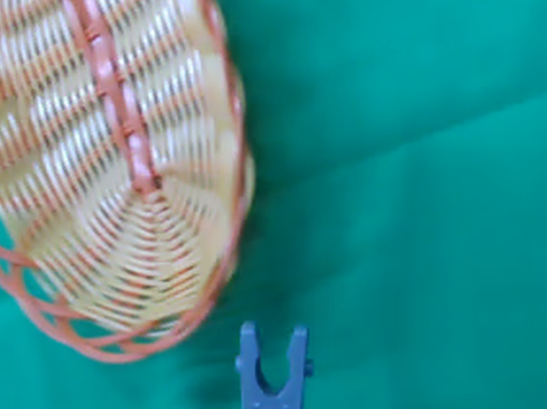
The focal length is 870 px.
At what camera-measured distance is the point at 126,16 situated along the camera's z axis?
33.2 centimetres

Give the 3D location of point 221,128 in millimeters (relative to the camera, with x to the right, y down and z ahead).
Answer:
(-18, -27, 306)

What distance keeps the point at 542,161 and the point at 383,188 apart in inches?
2.15

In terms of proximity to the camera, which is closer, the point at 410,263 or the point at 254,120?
the point at 410,263

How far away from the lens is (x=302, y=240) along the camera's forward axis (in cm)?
32.1

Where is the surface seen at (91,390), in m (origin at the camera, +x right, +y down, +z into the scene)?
(-0.082, 0.084, 0.393)

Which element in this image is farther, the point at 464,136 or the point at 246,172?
the point at 246,172

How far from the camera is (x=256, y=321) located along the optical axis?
338mm

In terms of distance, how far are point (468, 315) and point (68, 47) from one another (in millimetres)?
187

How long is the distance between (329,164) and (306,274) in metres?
0.043

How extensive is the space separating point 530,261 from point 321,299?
79 mm

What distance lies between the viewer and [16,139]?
365 millimetres

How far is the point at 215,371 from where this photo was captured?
1.158ft

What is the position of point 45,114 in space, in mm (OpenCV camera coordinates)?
(-94, -37, 362)

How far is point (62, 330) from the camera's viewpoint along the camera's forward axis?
340 mm

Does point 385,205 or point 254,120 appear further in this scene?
point 254,120

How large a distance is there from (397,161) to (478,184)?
0.029 m

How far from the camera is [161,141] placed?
335 millimetres

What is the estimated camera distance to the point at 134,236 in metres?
0.347

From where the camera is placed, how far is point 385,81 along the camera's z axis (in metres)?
0.293

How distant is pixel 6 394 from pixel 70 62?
0.172 meters
